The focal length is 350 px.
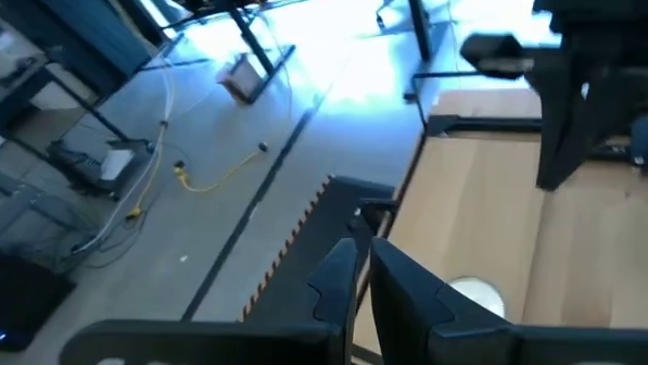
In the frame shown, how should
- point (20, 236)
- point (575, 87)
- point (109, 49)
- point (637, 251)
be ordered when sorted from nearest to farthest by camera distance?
point (575, 87), point (637, 251), point (20, 236), point (109, 49)

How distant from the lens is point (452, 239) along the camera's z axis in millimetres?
503

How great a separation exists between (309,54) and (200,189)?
1467 mm

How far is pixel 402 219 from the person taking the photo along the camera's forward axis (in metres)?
0.56

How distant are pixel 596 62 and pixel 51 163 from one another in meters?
3.18

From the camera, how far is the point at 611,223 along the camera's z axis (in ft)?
1.54

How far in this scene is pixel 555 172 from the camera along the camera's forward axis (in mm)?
236

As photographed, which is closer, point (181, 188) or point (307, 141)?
point (307, 141)

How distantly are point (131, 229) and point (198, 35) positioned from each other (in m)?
2.91

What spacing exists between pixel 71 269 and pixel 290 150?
1.77m

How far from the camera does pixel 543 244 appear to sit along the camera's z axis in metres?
0.49

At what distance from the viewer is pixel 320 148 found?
221.9 cm

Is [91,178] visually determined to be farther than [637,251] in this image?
Yes

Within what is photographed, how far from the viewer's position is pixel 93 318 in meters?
2.07

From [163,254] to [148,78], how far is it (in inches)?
112.22

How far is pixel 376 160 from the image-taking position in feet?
6.43

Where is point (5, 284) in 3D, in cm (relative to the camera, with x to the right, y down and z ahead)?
(-190.7, 60.9, 208.8)

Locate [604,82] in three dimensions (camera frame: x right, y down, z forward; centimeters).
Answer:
(16.7, -6.0, 20.7)

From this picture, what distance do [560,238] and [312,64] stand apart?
104.79 inches

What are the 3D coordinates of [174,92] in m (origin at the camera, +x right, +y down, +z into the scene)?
(-1.548, -0.924, 3.654)

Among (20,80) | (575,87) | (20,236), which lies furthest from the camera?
(20,236)

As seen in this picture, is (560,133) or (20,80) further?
(20,80)

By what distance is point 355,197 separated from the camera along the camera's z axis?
1.81 meters
